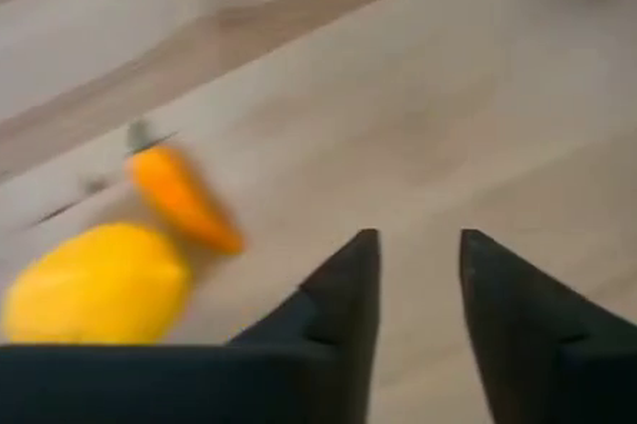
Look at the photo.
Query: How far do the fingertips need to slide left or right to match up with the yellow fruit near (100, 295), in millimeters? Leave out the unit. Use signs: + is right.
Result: -110
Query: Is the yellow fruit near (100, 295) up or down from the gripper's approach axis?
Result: down
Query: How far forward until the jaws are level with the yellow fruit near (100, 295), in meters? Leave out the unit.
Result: 0.041
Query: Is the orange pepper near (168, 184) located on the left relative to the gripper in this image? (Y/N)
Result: Y
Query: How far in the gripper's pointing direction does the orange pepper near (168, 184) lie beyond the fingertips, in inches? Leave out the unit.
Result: 2.9
